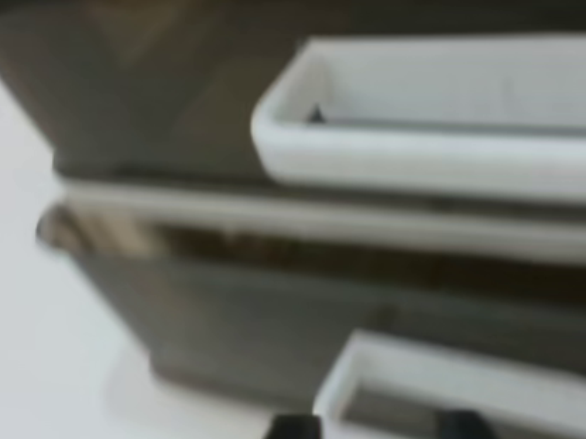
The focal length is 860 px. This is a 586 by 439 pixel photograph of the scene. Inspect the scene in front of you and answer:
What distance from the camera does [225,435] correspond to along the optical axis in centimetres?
29.7

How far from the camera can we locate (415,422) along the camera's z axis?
28.0 centimetres

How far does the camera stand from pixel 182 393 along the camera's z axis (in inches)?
12.39

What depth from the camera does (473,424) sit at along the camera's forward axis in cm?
10.7

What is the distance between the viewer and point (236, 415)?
30.2 cm

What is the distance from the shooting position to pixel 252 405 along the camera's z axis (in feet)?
0.993
